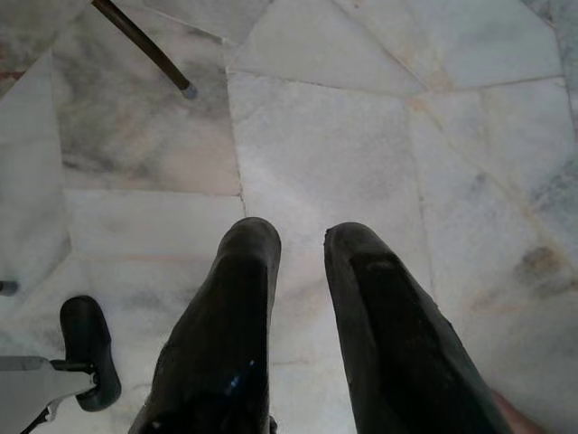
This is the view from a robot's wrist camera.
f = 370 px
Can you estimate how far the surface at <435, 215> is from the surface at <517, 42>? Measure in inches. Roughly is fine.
roughly 14 in
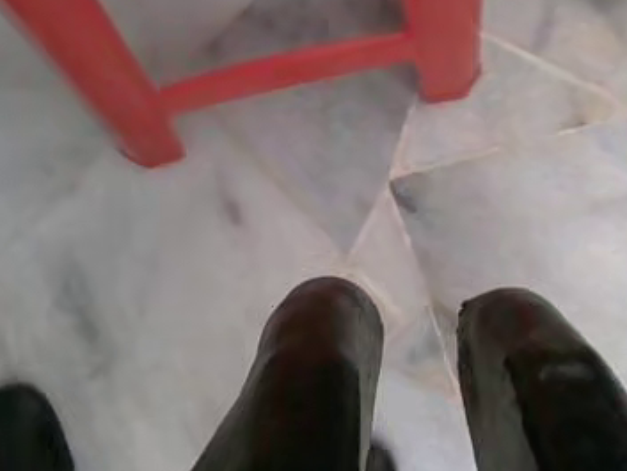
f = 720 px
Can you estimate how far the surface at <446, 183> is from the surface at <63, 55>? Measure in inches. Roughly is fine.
roughly 13 in
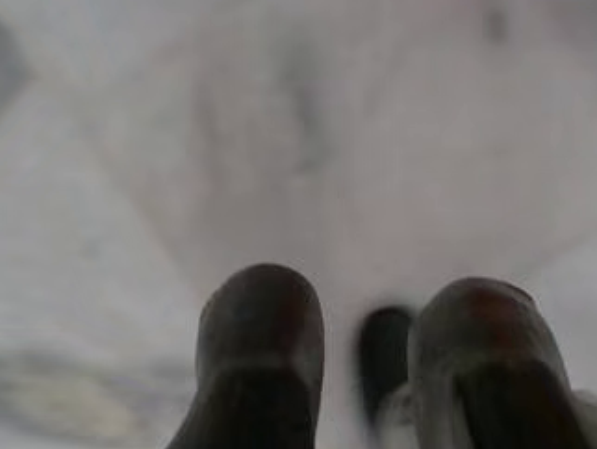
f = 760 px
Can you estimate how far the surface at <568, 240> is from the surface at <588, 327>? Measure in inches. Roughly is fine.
roughly 3 in
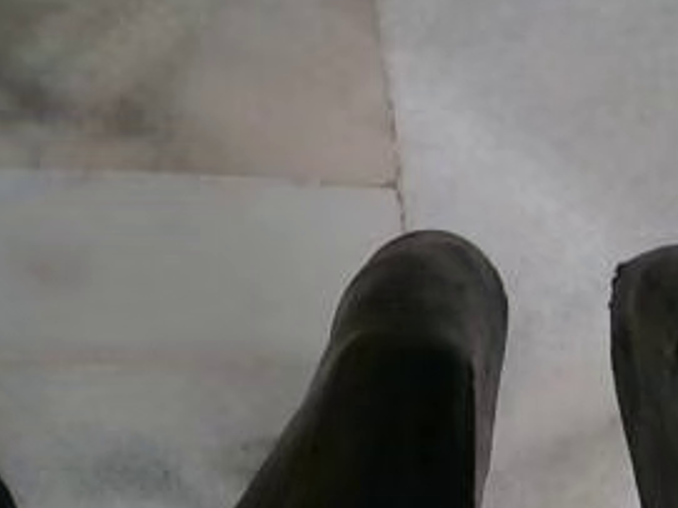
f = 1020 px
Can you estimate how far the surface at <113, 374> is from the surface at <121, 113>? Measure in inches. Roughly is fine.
roughly 7 in
